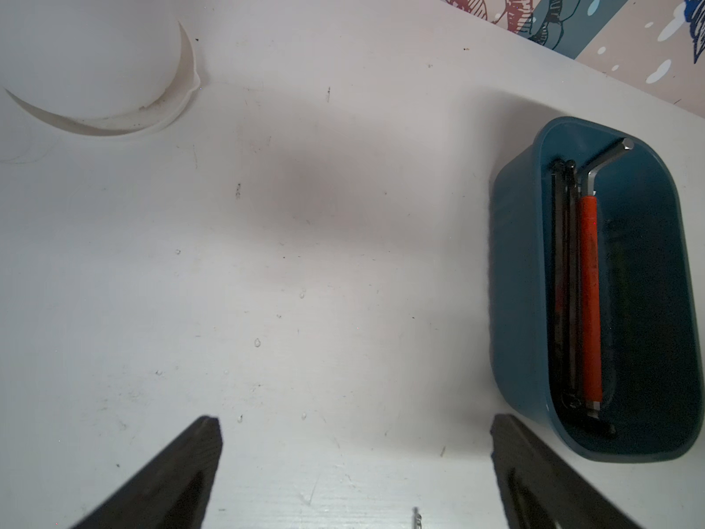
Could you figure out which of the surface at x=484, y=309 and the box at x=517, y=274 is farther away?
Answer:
The surface at x=484, y=309
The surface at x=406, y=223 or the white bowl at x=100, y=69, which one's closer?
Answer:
The white bowl at x=100, y=69
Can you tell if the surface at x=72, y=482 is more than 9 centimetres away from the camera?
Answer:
Yes
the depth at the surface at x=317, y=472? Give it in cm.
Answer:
21.6 centimetres
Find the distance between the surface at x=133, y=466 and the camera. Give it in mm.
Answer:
191 millimetres
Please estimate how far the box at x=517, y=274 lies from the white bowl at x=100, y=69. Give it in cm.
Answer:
29.6 centimetres
